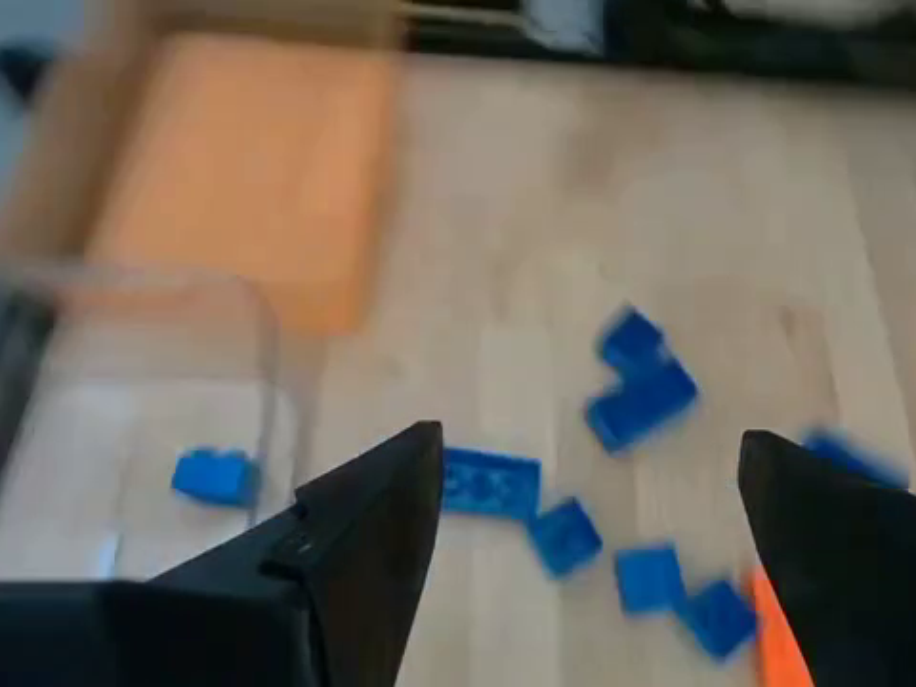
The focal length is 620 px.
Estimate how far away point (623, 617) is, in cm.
33.5
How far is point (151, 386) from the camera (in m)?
0.349
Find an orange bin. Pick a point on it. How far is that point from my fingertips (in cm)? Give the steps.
Where the fingertips would meet: at (604, 456), depth ≈ 11.0 cm
Orange bin: at (245, 163), depth ≈ 41.6 cm
Ahead = object depth − fingertip depth = 41.6 − 11.0 = 30.6 cm
Right of the fingertips ≈ -21.5 cm
Down from the fingertips ≈ -14.5 cm
Distance = √(ahead² + right² + down²) = √(30.6² + (-21.5)² + (-14.5)²) = 40.1 cm
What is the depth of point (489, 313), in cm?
39.7
